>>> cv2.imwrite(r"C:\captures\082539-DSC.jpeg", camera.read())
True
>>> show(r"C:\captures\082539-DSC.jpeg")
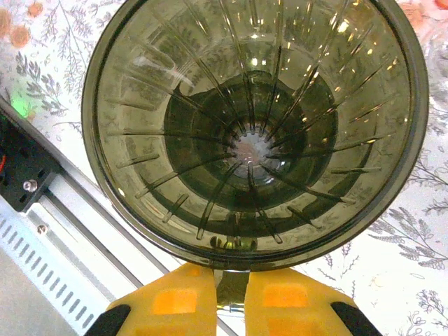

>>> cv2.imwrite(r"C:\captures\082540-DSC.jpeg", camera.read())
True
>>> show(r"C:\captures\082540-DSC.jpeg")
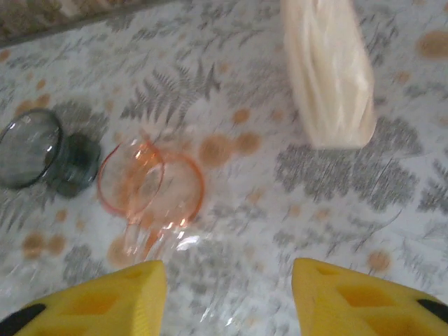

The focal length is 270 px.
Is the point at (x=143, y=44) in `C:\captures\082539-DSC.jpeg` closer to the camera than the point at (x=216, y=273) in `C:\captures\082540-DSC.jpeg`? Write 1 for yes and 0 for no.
1

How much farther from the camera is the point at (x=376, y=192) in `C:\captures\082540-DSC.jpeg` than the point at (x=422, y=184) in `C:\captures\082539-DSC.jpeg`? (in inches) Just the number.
2.0

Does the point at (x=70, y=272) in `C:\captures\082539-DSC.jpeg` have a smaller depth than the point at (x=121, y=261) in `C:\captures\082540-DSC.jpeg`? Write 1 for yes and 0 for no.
1

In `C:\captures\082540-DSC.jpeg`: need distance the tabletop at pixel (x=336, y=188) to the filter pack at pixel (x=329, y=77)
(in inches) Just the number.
4.7

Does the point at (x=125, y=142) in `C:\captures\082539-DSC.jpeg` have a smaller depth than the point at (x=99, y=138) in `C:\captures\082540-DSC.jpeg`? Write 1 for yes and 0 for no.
1

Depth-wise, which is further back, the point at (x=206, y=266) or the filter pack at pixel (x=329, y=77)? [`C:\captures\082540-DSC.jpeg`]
point at (x=206, y=266)

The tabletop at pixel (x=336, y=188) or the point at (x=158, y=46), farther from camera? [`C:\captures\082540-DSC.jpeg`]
point at (x=158, y=46)

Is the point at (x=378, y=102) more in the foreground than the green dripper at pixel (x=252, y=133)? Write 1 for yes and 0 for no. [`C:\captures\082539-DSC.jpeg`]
1

